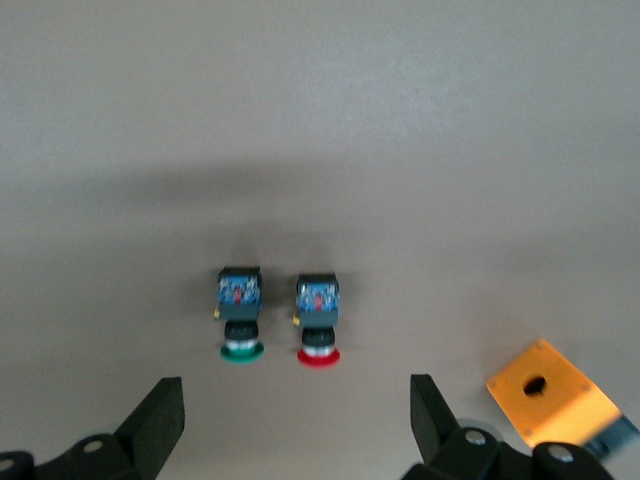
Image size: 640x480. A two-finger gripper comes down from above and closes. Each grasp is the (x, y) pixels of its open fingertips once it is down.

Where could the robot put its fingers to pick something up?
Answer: [[286, 296], [350, 294]]

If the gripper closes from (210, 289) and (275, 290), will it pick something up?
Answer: Yes

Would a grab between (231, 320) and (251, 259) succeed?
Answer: No

